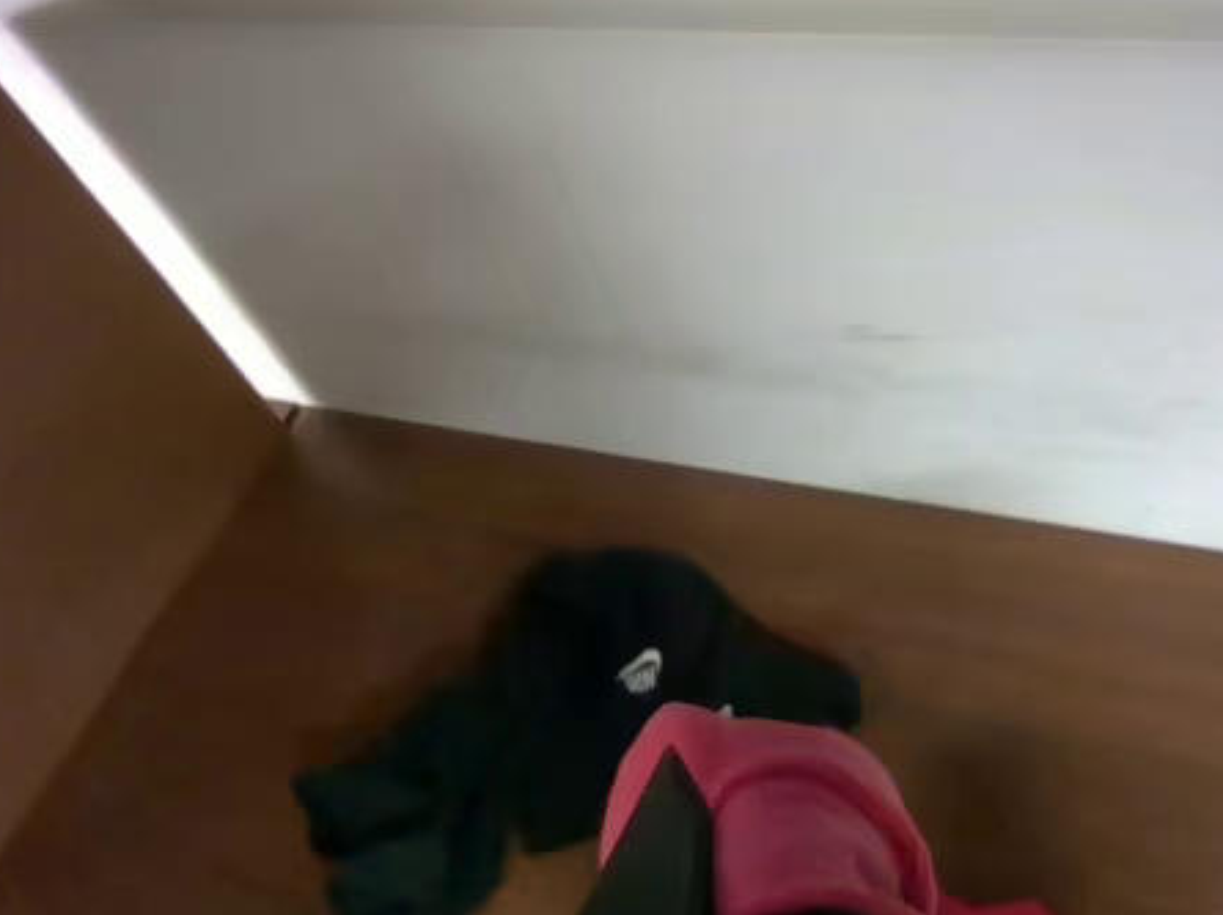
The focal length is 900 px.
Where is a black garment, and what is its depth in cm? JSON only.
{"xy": [627, 636], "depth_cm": 59.5}
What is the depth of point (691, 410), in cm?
64.7
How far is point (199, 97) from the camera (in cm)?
52.2
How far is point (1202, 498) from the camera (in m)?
0.57
